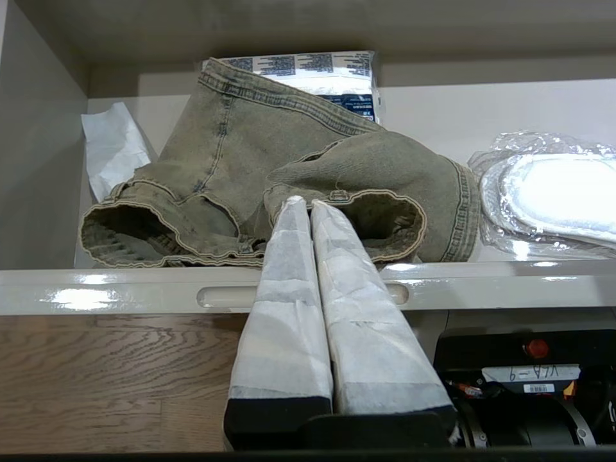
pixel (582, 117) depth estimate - 0.516 m
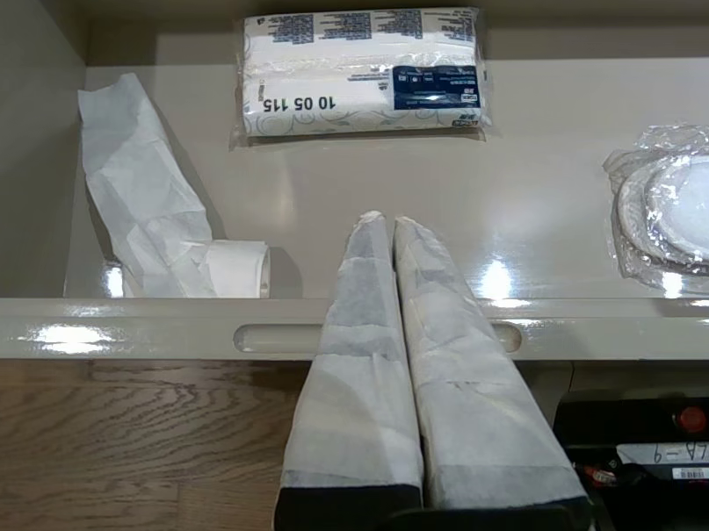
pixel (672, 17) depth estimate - 0.511 m
